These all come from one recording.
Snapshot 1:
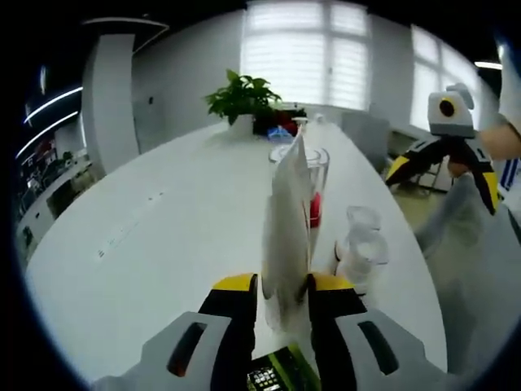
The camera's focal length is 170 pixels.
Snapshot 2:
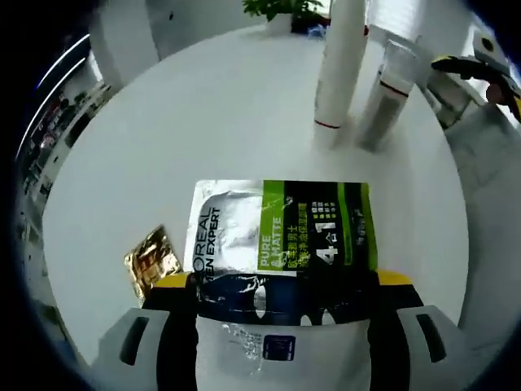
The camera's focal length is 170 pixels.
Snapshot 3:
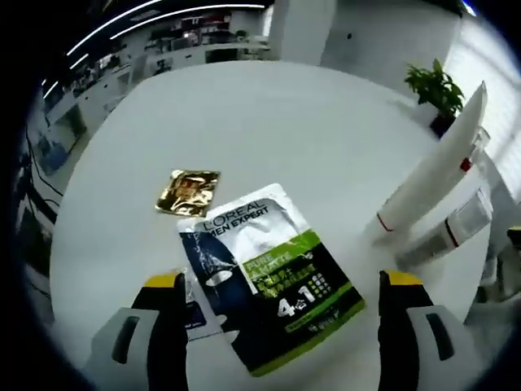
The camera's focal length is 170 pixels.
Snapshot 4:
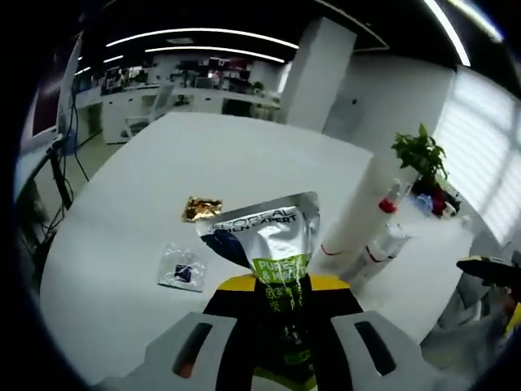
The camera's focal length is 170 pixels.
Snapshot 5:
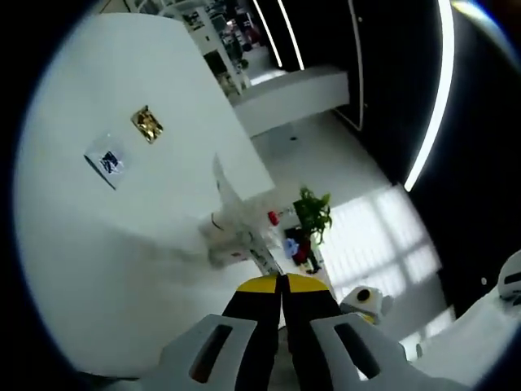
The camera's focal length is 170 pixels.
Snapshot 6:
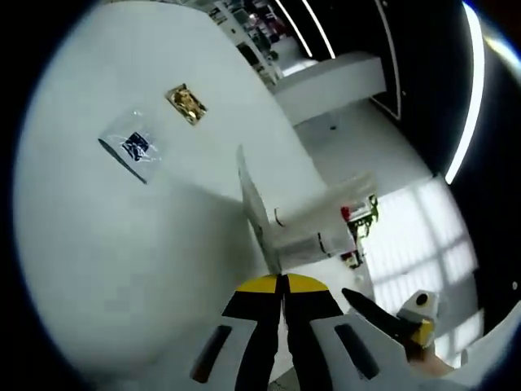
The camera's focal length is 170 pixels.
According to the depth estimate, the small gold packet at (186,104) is 18.6cm from the camera.
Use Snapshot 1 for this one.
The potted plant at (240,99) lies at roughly 70.2cm from the camera.
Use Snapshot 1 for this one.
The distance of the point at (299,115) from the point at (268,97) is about 62.8cm.
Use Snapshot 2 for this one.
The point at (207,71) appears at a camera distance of 29.7cm.
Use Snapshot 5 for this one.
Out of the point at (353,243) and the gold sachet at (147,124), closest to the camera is the gold sachet at (147,124).
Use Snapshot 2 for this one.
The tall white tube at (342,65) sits 8.6cm from the camera.
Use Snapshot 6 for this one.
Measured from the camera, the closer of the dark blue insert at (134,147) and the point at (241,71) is the dark blue insert at (134,147).
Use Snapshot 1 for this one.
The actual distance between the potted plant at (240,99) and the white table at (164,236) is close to 70.1cm.
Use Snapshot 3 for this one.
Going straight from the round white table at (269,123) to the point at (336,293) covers 26.5cm.
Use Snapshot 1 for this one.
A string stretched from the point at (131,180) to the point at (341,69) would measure 234.8cm.
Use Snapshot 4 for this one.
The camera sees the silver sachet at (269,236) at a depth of 11.5cm.
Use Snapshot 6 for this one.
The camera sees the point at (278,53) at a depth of 383.8cm.
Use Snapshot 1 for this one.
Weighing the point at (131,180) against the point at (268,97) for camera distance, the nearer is the point at (131,180).
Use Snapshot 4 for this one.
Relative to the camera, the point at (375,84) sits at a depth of 210.0cm.
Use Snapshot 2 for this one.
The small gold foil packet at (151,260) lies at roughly 11.8cm from the camera.
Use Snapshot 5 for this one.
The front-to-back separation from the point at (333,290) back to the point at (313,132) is 127.9cm.
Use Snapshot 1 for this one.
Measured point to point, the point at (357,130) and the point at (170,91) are 264.6cm apart.
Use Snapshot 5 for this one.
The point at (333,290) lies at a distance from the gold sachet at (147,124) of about 247.6cm.
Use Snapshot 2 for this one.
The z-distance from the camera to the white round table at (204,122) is 19.6cm.
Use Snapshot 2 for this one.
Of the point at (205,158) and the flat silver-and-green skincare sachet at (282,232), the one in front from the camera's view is the flat silver-and-green skincare sachet at (282,232).
